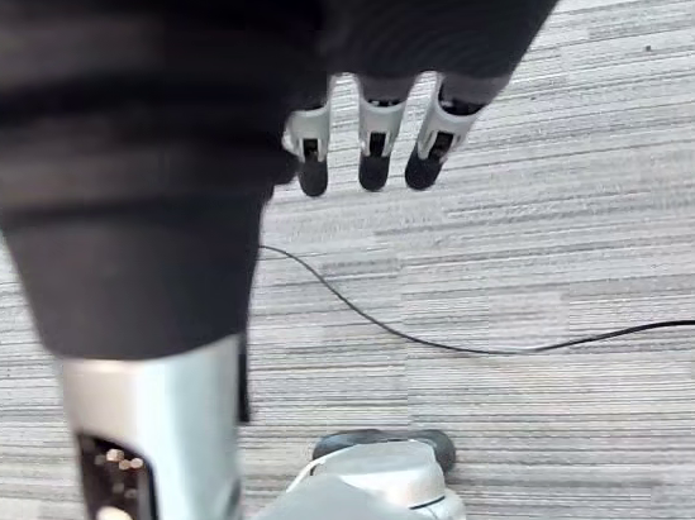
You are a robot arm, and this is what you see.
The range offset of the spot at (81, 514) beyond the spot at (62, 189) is 0.515 m.
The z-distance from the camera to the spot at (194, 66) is 0.060 m.
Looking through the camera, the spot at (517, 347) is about 0.538 m away.
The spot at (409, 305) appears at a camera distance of 0.574 m.
